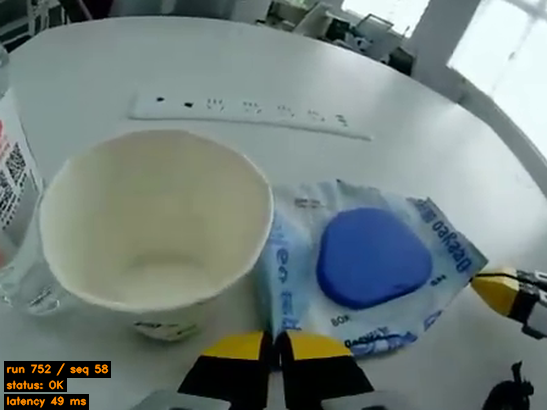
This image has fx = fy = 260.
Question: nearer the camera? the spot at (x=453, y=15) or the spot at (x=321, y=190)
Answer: the spot at (x=321, y=190)

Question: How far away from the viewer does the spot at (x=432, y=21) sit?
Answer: 174.3 centimeters

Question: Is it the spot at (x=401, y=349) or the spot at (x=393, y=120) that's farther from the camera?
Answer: the spot at (x=393, y=120)

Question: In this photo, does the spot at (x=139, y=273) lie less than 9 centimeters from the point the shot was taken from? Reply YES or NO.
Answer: NO

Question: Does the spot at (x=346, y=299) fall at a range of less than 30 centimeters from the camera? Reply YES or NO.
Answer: YES

